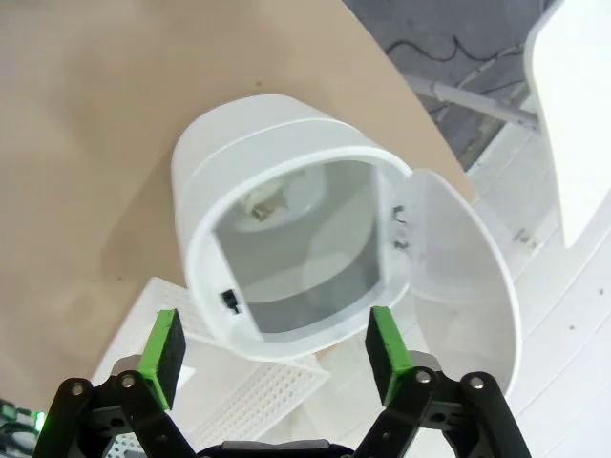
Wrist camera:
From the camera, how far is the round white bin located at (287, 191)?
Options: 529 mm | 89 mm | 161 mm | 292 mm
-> 292 mm
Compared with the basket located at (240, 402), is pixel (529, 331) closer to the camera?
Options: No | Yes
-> No
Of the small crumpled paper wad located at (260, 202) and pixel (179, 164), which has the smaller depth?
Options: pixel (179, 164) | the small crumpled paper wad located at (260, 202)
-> pixel (179, 164)
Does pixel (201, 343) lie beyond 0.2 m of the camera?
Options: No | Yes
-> Yes
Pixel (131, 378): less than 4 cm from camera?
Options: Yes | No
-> No
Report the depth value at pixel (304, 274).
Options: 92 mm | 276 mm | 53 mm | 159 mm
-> 276 mm
